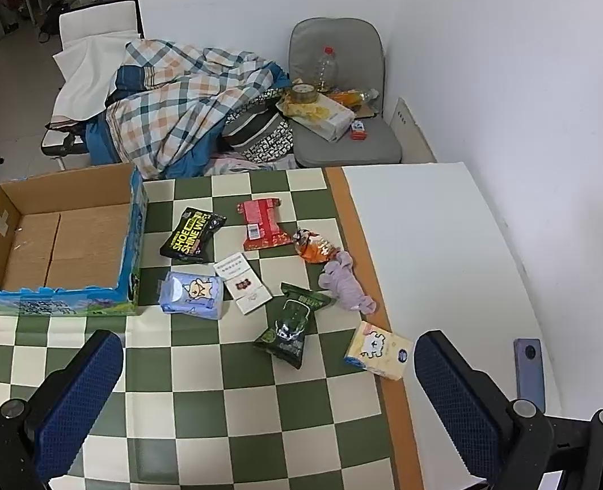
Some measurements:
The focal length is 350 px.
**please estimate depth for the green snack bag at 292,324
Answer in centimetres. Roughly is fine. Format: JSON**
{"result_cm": 51}

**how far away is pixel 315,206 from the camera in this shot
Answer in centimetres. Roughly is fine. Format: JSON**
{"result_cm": 68}

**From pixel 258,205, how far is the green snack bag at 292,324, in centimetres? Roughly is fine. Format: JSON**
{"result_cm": 24}

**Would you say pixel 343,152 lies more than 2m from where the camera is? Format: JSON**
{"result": false}

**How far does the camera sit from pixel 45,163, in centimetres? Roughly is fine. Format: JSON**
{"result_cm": 156}

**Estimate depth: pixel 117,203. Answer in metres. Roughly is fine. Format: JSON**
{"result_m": 0.62}

